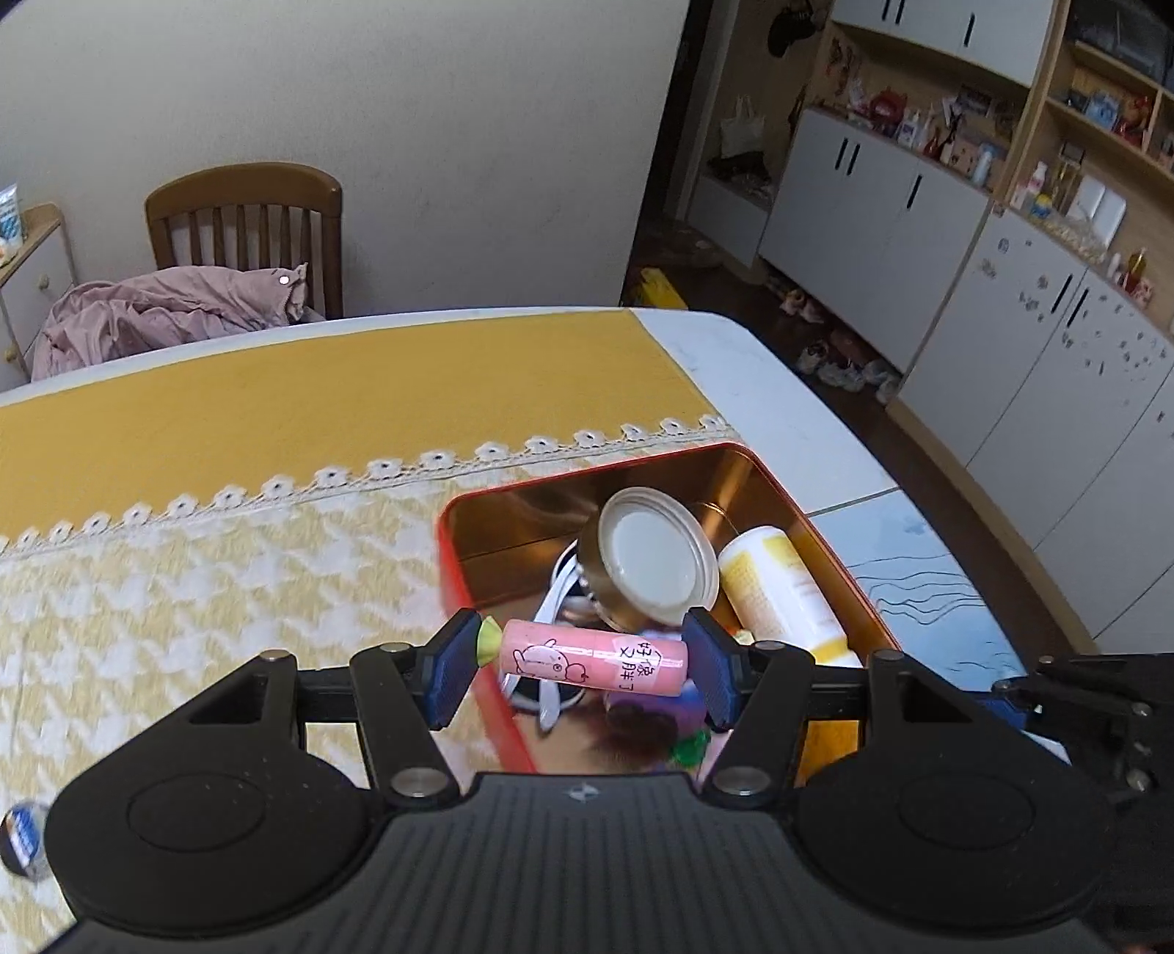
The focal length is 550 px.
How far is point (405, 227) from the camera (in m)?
0.996
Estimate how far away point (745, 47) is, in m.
2.058
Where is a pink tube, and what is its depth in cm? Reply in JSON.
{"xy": [580, 657], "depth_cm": 14.3}
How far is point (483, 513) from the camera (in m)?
0.261
